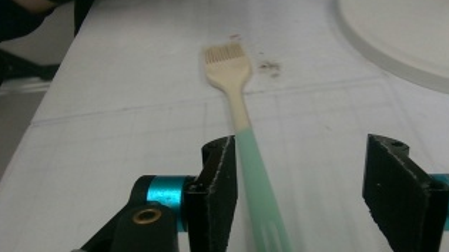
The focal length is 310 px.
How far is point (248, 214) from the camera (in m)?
0.16
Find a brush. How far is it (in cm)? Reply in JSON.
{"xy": [228, 69], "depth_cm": 22.9}
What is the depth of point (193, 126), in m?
0.20
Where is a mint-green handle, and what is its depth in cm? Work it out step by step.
Location: (272, 244)
Edges: (253, 229), (282, 221)
Size in the image = √((282 − 253)² + (229 − 221)²) = 30 px
True size ≈ 1.4 cm
Distance = focal length × true size ÷ size in the image = 310 × 1.4 ÷ 30 = 14.5 cm
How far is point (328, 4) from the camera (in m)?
0.28
